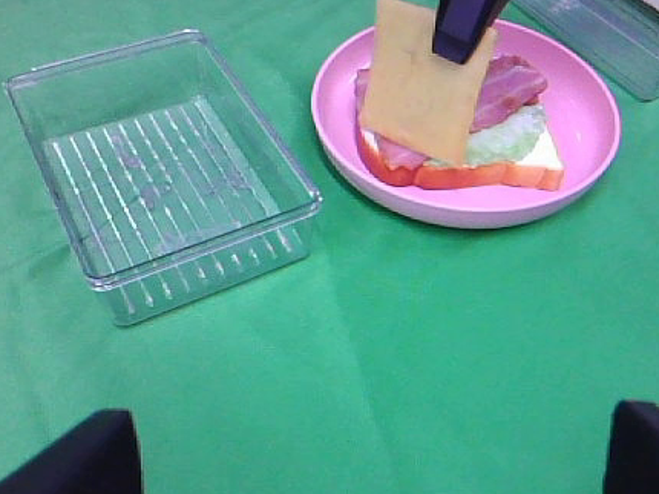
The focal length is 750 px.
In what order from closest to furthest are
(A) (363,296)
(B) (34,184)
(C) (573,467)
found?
(C) (573,467) < (A) (363,296) < (B) (34,184)

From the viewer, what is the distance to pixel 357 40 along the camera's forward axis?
0.561 m

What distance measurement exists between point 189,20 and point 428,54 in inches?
10.15

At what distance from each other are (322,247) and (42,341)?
16.7 centimetres

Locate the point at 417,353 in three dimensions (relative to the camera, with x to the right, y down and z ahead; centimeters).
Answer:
(4.9, 6.0, 42.0)

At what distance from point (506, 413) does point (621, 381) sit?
7.0cm

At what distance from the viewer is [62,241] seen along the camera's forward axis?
0.472 metres

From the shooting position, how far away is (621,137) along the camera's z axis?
0.543 m

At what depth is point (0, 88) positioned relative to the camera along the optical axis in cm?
56.8

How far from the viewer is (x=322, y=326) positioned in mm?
432

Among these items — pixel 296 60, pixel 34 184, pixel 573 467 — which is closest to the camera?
pixel 573 467

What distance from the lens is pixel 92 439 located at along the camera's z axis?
10.5 cm

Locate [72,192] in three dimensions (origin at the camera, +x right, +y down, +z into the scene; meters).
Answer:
(-0.164, -0.035, 0.499)

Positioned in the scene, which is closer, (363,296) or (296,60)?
(363,296)

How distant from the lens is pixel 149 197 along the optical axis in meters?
0.496

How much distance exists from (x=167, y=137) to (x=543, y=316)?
0.923 feet

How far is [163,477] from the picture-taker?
0.373 meters

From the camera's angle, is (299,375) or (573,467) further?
(299,375)

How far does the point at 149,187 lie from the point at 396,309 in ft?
0.601

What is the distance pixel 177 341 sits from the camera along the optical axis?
42.5cm

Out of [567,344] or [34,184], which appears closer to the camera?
[567,344]

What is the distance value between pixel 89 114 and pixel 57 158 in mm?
40

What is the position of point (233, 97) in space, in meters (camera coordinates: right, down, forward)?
(-0.063, -0.099, 0.507)
